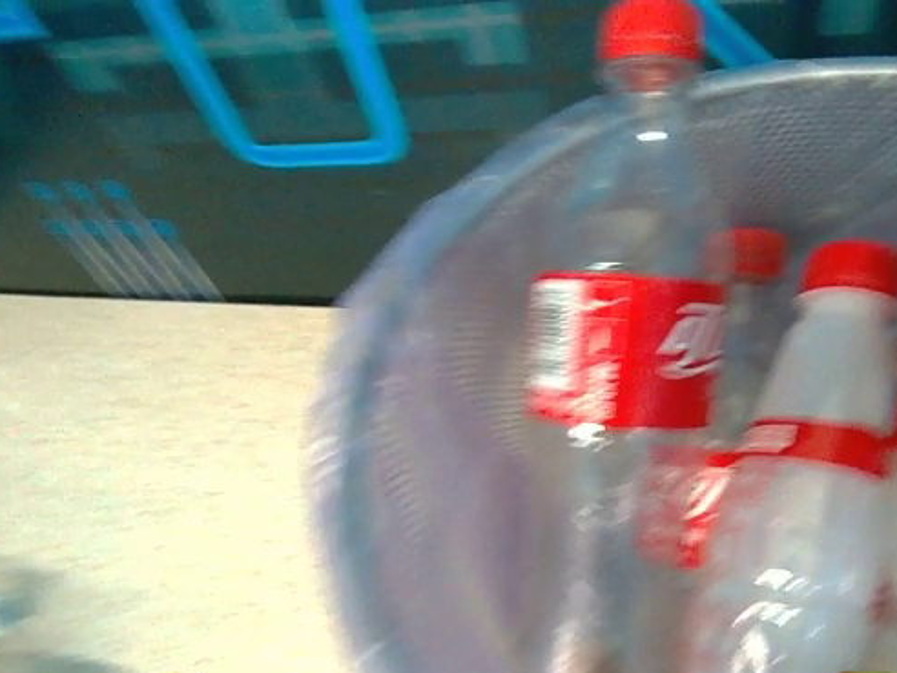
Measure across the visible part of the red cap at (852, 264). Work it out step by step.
Real span ≈ 1.5 cm
Edge pixels: (852, 287), (854, 240)
Span in the image = √((854 - 852)² + (287 - 240)²) = 47 px
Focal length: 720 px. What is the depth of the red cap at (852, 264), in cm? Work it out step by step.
Depth = focal length · real span / span in the image = 720 · 1.5 / 47 = 23.0 cm
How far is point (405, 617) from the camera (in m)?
0.171
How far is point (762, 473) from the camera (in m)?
0.222
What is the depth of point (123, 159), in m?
0.521
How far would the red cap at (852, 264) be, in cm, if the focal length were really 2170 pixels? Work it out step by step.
Depth = focal length · real span / span in the image = 2170 · 1.5 / 47 = 69.3 cm
